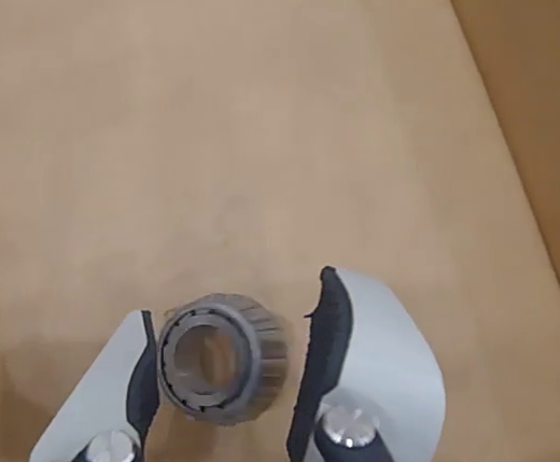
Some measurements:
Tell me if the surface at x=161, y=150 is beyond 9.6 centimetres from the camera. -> yes
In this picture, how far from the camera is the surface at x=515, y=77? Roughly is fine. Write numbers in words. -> eighteen centimetres
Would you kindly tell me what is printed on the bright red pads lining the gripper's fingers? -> The pads are black, not red, and no print is visible.
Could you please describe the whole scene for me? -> A ring-shaped metal part with a hole through its middle sits between two pale gripper fingers with dark inner pads. The surface beneath is plain and tan, like cardboard, and a darker brown wall runs along the right side.
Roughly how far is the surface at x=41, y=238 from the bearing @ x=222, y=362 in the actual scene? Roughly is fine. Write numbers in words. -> seven centimetres
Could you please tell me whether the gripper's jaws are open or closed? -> The gripper's jaws are open.
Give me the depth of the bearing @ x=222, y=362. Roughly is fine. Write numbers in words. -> thirteen centimetres
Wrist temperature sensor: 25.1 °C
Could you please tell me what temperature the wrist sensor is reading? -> The wrist temperature sensor reads 25.1 °C.
